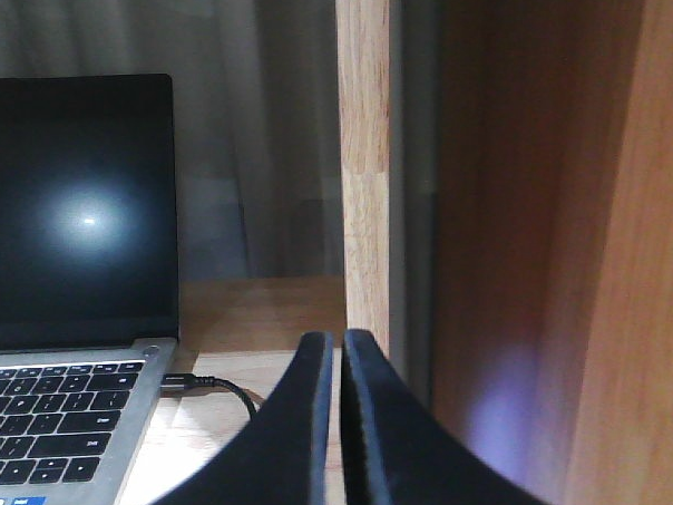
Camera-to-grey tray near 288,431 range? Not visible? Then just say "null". null
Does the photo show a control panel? No.
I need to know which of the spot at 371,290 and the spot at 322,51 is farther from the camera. The spot at 322,51 is further away.
